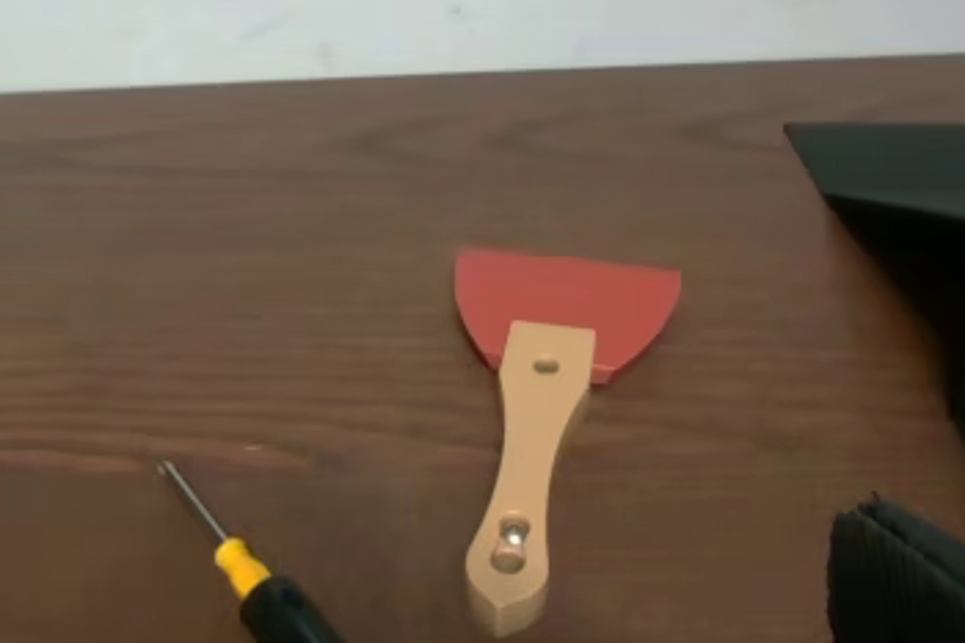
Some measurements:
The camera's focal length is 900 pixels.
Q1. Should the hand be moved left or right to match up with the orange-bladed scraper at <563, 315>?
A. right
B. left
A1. A

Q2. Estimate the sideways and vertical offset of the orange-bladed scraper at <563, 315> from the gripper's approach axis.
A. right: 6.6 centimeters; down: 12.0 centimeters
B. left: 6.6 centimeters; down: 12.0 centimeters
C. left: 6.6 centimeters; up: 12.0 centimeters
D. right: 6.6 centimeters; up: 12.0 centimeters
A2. A

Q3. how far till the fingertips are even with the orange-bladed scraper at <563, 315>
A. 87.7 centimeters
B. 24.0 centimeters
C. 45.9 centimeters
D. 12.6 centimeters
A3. B

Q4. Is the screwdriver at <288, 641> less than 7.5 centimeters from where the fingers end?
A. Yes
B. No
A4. B

